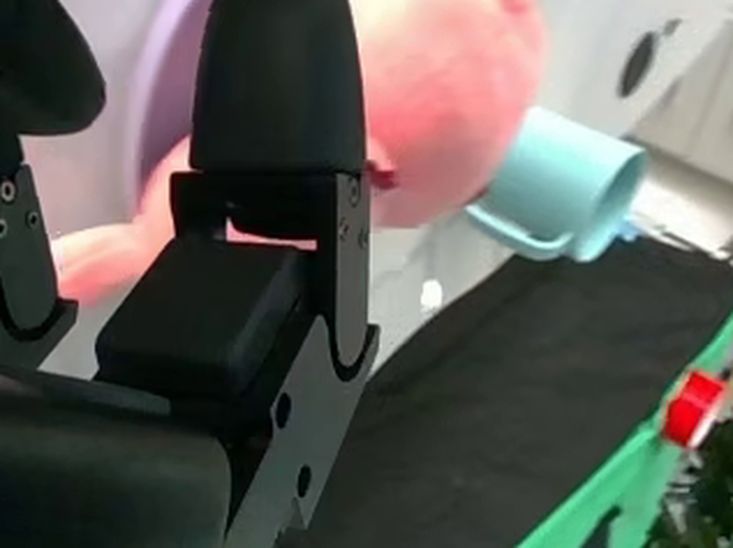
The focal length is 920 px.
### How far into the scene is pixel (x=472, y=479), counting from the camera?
About 94.9 centimetres.

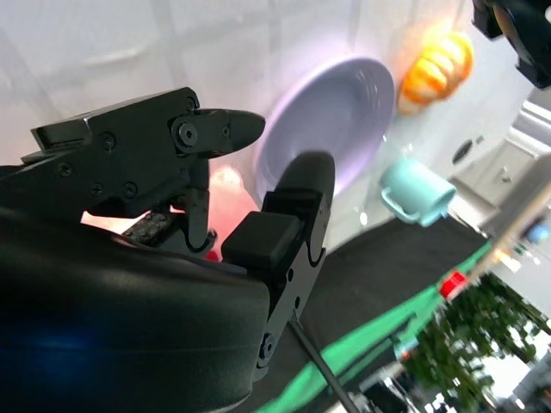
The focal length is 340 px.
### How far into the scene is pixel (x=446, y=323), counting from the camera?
About 384.7 centimetres.

